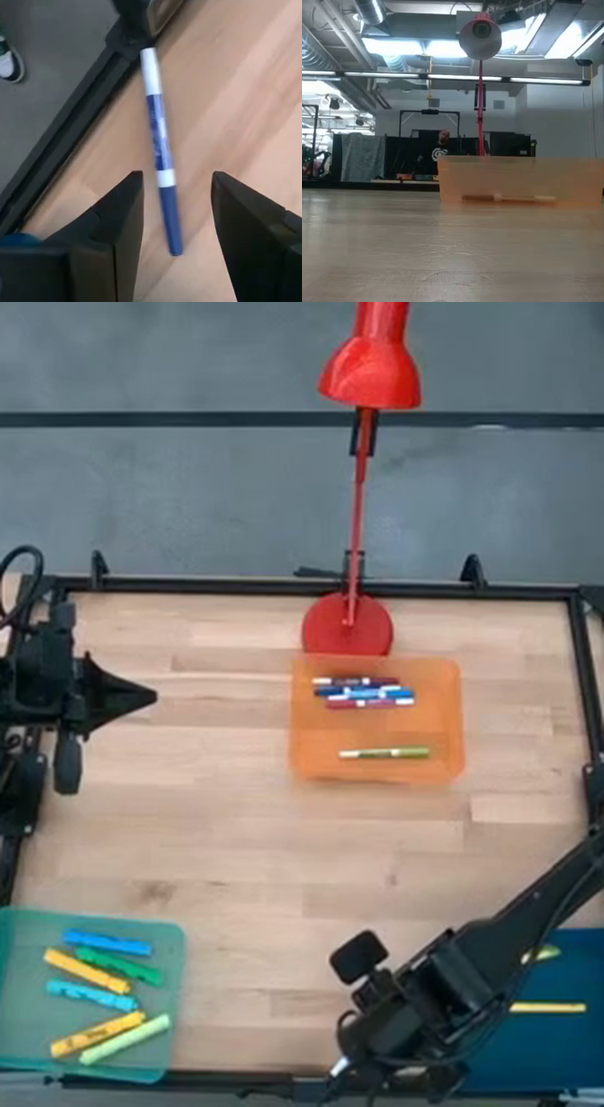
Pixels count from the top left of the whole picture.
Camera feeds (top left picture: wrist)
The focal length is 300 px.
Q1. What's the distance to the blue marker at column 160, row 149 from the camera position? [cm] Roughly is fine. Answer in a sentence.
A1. The scene depth at the blue marker at column 160, row 149 is 19 cm.

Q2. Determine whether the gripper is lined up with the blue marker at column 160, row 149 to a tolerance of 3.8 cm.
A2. Yes

